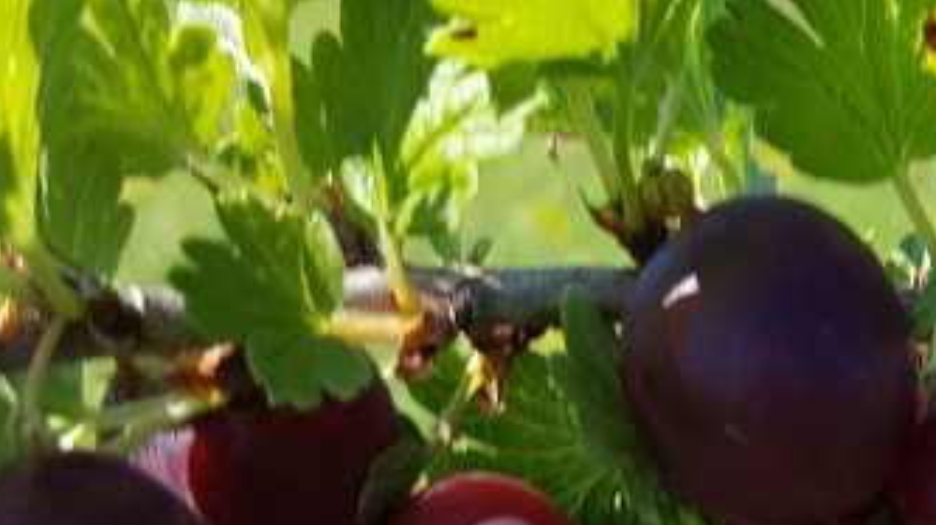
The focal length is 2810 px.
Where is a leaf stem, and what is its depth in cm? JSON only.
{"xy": [288, 113], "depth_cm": 17.2}
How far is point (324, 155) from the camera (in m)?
0.173
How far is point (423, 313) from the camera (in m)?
0.165
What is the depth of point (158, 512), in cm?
15.5
